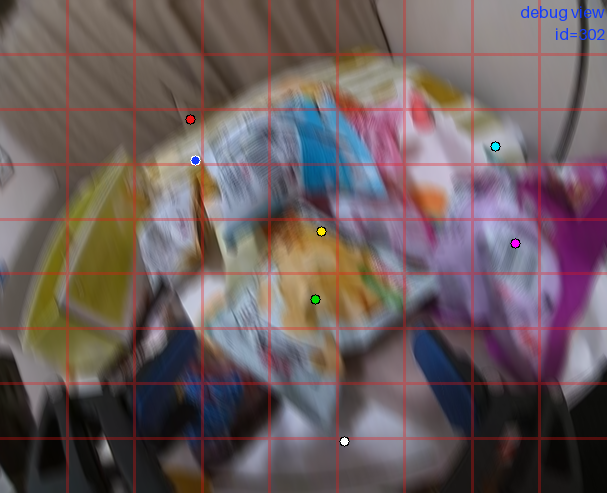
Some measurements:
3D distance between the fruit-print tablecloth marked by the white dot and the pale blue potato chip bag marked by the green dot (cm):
10
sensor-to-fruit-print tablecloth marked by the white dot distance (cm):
13
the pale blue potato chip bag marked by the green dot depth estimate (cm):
13
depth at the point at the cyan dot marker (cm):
41
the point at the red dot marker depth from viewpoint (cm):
121
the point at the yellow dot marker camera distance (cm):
16
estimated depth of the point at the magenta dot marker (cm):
8
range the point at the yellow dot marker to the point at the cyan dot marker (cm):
53
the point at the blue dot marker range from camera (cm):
97
